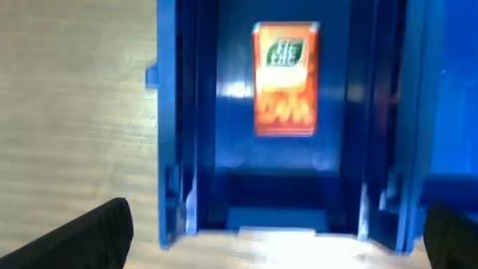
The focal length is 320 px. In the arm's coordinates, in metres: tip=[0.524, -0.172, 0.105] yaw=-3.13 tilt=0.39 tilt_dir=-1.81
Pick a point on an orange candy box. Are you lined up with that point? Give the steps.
Orange candy box: at (285, 78)
Spot straight below the gripper: (265, 143)
Gap right in the image ≈ 0.009 m
Gap up in the image ≈ 0.042 m
Image right, in the arm's axes = (cos(yaw), sin(yaw)) = (cos(-3.13), sin(-3.13)) = (-1.000, -0.012)
Image up, in the arm's axes = (-sin(yaw), cos(yaw)) = (0.012, -1.000)
Move = gap right × image right + gap up × image up = 0.009 × (-1.000, -0.012) + 0.042 × (0.012, -1.000) = (-0.008, -0.042) m
Goal = tip + move = (0.524, -0.172) + (-0.008, -0.042) = (0.516, -0.214) m
Distance to move = √((-0.008)² + (-0.042)²) = 0.043 m
Lined up (within 0.02 m)? 0.043 ≥ 0.02, so no
